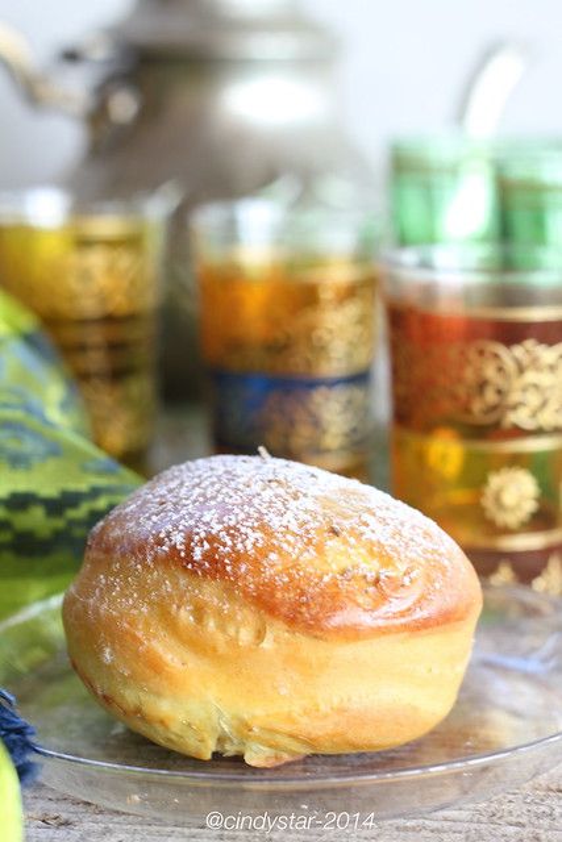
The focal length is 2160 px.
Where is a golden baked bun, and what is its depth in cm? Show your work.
Location: (273, 615)
Opposite edges: (67, 599), (474, 626)
Size in pixels = sqrt((474 - 67)**2 + (626 - 599)**2) = 408 px
Physical size ~ 8.4 cm
Depth = focal length * physical size / size in pixels = 2160 * 8.4 / 408 = 44.5 cm
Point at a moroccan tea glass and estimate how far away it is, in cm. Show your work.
Location: (288, 330)
Opposite edges: (267, 201), (309, 462)
Size in pixels = sqrt((309 - 267)**2 + (462 - 201)**2) = 264 px
Physical size ~ 8.1 cm
Depth = focal length * physical size / size in pixels = 2160 * 8.1 / 264 = 66.3 cm
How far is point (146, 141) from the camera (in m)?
0.80
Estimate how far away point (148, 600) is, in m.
0.45
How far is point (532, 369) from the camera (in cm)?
57.9
